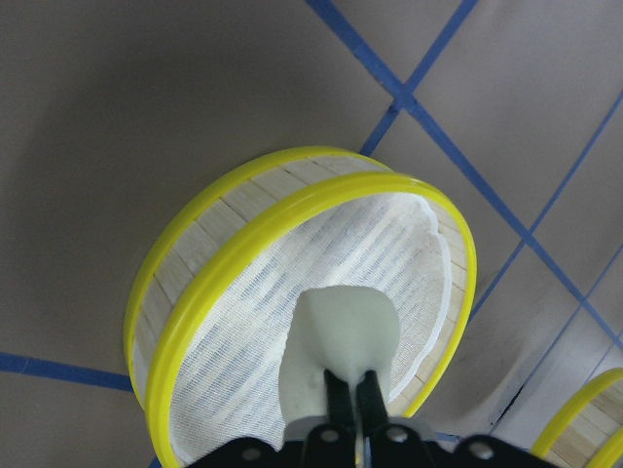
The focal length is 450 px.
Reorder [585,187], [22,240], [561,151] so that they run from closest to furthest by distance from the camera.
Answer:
[22,240]
[561,151]
[585,187]

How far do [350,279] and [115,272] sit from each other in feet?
0.452

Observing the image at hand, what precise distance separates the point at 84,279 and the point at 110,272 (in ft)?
0.040

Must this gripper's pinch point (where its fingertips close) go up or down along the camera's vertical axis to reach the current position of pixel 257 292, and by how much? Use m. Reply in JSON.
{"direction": "up", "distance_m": 0.026}

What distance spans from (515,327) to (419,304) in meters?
0.253

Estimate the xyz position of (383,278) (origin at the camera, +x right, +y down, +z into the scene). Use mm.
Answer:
(45, 30, 304)

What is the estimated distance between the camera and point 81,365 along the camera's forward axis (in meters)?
0.242

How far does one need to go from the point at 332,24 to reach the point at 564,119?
0.865 ft

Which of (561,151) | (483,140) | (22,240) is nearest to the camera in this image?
(22,240)

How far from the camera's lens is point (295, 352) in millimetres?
172

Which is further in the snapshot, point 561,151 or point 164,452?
point 561,151

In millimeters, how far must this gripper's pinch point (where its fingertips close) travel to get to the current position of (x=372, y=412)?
35

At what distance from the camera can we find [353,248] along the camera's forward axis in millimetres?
277

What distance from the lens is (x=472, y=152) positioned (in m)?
0.347

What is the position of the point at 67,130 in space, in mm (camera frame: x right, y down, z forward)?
(-107, -44, 193)

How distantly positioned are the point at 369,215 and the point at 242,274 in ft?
0.270

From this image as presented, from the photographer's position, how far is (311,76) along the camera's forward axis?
24.5cm

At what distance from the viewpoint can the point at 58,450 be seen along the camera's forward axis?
25.7 cm

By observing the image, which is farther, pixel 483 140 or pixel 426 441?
pixel 483 140

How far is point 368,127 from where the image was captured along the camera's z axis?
0.922 ft

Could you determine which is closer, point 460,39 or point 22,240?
point 22,240

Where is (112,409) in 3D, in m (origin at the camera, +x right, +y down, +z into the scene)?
(-0.120, 0.103, 0.265)

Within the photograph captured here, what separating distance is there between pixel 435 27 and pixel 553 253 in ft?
1.060

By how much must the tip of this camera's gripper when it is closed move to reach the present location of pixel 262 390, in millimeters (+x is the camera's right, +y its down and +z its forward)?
(-46, 41, 125)

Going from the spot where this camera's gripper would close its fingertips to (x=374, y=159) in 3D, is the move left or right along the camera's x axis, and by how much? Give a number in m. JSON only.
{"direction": "right", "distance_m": 0.026}

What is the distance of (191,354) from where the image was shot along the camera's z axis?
0.796ft

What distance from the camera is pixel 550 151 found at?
1.332ft
